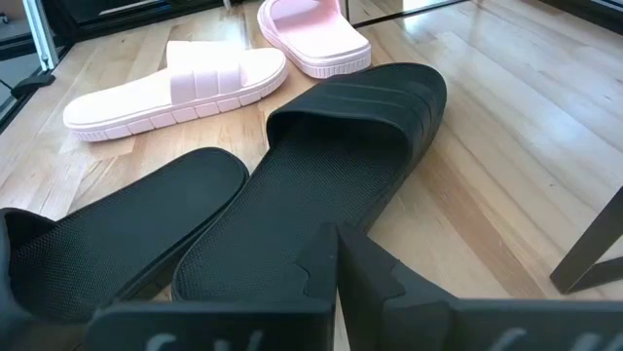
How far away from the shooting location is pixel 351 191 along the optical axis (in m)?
0.205

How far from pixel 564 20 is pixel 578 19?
14 mm

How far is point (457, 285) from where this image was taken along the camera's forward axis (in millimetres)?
183

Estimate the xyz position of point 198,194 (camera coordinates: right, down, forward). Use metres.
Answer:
(-0.084, 0.013, 0.239)

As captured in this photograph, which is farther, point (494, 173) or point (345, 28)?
point (345, 28)

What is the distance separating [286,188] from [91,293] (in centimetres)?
13.6

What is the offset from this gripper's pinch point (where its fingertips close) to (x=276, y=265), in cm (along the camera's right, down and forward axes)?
(-2.8, 3.1, 7.0)

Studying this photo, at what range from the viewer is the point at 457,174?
238mm

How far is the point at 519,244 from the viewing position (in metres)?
0.193

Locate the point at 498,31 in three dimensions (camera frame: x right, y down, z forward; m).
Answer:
(0.229, -0.175, 0.376)

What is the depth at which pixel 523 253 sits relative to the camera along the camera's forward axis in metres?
0.189

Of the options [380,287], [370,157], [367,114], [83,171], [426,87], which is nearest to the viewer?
[380,287]

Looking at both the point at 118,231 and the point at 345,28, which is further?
the point at 345,28

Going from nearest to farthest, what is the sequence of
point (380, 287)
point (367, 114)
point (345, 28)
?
1. point (380, 287)
2. point (367, 114)
3. point (345, 28)

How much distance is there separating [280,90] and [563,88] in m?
0.277

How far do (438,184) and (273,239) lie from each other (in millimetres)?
130

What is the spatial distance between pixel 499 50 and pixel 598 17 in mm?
123

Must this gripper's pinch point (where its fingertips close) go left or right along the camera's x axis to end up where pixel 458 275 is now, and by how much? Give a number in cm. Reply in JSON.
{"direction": "right", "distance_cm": 7.8}

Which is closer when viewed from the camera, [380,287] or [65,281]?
[380,287]

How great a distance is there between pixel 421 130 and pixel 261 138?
6.15 inches

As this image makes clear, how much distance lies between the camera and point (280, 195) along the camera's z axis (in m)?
0.212

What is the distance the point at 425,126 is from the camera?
0.707ft

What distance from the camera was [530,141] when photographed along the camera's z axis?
0.249m

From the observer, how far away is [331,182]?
0.695 feet

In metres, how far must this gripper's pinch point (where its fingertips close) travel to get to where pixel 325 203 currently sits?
0.093

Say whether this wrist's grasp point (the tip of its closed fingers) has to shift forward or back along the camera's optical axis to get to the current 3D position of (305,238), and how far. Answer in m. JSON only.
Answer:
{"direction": "forward", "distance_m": 0.079}

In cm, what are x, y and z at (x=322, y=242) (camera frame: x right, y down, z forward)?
(0.4, 1.8, 8.6)
